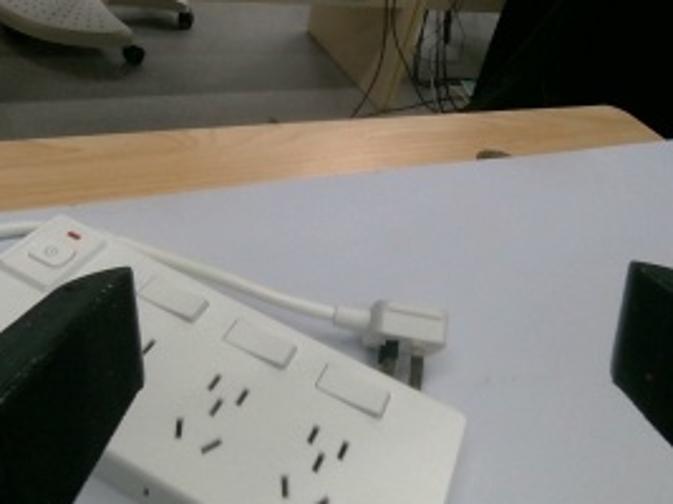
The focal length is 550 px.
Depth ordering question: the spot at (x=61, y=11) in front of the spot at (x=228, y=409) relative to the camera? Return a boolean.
False
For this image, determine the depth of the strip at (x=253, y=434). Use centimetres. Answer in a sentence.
It's 20.4 cm away.
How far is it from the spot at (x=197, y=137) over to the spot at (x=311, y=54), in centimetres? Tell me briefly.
About 173.4 cm.
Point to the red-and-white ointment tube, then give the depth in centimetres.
I'd need a view that shows the red-and-white ointment tube, and this one doesn't.
